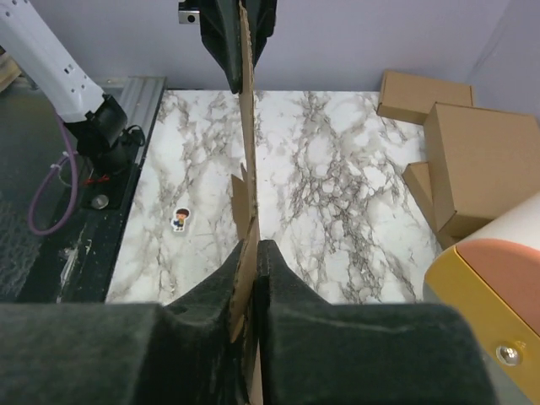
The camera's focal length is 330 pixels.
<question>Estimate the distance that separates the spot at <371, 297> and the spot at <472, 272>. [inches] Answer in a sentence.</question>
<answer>Measured point to point, the spot at <371, 297> and the spot at <472, 272> are 7.3 inches apart.</answer>
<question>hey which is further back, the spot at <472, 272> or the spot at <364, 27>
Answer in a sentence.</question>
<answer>Between the spot at <472, 272> and the spot at <364, 27>, the one lying at greater depth is the spot at <364, 27>.</answer>
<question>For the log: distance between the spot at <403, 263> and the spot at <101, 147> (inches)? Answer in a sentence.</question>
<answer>The segment joining the spot at <403, 263> and the spot at <101, 147> has a length of 21.2 inches.</answer>
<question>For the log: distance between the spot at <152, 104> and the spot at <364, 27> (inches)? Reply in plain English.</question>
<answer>Straight-line distance, the spot at <152, 104> to the spot at <364, 27>: 19.8 inches.</answer>
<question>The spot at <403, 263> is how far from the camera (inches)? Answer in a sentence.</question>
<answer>The spot at <403, 263> sits 21.3 inches from the camera.</answer>
